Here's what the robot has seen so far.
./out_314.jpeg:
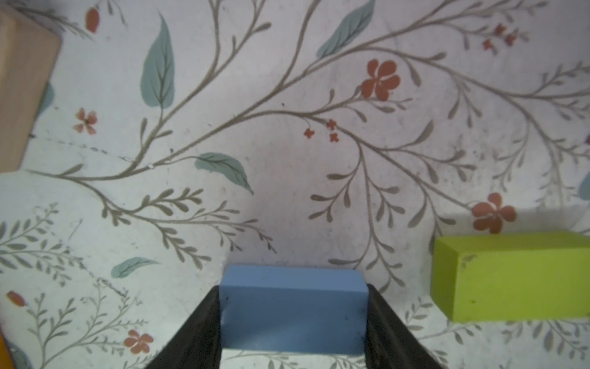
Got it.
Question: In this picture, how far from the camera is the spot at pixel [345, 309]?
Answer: 82 millimeters

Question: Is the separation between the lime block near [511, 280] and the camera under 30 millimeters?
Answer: no

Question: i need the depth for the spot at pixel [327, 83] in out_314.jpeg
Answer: 84 millimeters

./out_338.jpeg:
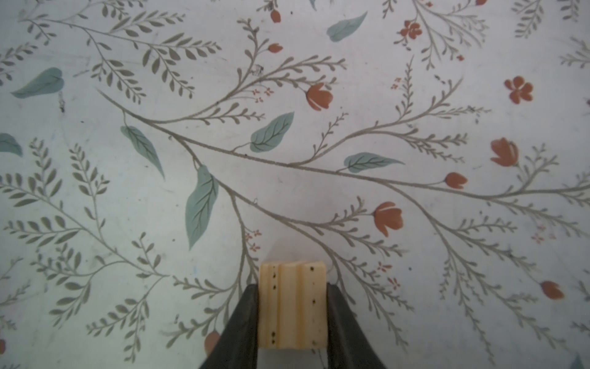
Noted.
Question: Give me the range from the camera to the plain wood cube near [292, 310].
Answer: 86 millimeters

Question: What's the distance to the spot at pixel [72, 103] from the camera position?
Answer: 126 millimeters

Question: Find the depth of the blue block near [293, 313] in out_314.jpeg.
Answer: 82 millimeters

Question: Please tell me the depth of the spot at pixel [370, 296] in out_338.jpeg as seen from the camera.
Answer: 99 millimeters

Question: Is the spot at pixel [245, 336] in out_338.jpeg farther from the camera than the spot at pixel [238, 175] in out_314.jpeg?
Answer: no

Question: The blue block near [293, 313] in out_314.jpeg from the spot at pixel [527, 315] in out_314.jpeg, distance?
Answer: 97 millimeters

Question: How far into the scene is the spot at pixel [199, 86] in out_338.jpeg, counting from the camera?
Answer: 127 millimeters

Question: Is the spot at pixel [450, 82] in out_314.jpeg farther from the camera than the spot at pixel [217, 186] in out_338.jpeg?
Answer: no

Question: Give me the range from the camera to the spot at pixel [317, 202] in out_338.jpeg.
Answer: 109 millimeters

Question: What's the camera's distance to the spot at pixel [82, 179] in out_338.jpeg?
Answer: 115 millimeters

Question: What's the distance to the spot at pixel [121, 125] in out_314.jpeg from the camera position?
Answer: 88 millimeters

